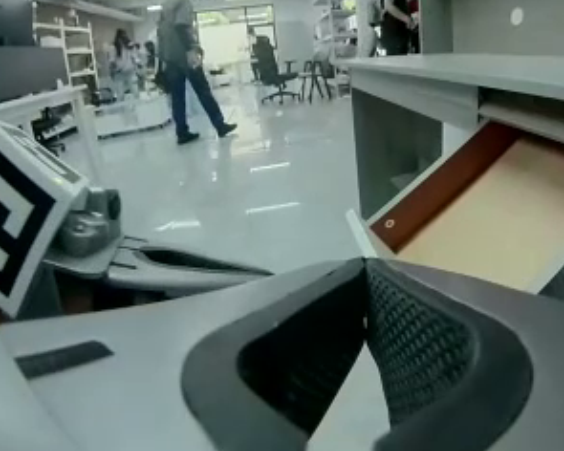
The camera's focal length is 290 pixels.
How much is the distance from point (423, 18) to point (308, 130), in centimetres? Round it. The vector from point (423, 18) to point (308, 130) has a length of 201cm.
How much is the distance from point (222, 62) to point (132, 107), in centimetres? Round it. The vector from point (222, 62) to point (132, 107) has a length of 156cm.
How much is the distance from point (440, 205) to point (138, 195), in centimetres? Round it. The vector from point (440, 205) to point (138, 195) has a length of 210cm.
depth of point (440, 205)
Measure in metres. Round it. Seen from the camera, point (440, 205) lies at a depth of 0.32m.
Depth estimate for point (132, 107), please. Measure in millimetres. Point (132, 107) lies at roughly 3619mm from the camera.
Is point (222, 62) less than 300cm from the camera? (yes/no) no
